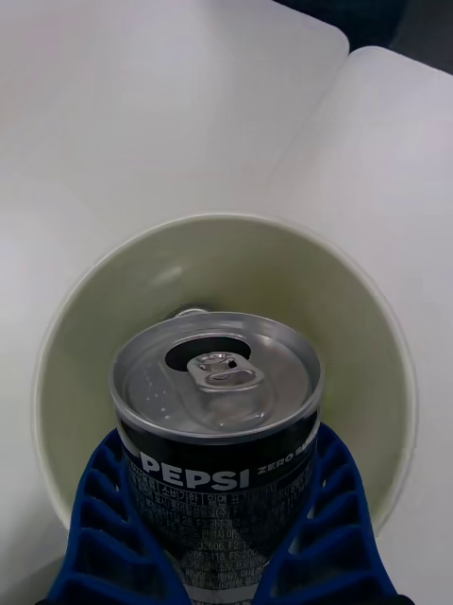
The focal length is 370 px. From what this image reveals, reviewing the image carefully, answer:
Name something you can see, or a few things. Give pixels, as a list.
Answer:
- dark-bodied Pepsi can (220, 440)

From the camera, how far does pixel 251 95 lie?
50.2cm

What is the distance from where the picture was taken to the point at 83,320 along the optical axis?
0.233 metres

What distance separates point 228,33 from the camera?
0.526m

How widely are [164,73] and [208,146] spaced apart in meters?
0.134

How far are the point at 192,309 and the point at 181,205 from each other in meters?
0.190

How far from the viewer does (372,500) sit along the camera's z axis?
0.619ft

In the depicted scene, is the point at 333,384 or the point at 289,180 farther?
the point at 289,180

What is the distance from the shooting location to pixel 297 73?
0.507 metres

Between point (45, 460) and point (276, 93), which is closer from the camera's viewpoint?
point (45, 460)

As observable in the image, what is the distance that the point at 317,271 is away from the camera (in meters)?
0.232

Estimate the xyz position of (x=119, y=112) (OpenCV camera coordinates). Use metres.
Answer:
(-0.145, -0.264, 0.505)

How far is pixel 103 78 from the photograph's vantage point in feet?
1.700

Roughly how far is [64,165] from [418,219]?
0.459 meters

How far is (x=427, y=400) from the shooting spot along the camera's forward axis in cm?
40.2

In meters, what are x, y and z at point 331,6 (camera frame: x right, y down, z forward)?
(0.152, -0.425, 0.525)

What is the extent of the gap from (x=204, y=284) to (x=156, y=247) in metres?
0.074

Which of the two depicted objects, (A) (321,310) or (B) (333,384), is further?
(B) (333,384)
